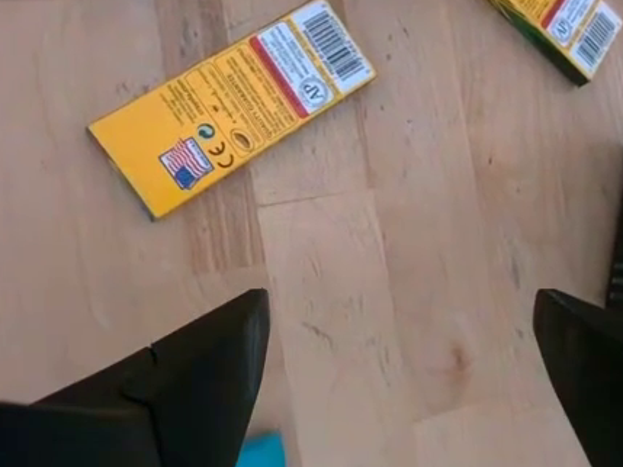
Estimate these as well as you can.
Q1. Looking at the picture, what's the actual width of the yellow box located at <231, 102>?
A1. Around 3.7cm across.

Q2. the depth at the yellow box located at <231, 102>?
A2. Roughly 16.6cm.

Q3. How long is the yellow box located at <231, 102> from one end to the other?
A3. 9.6cm.

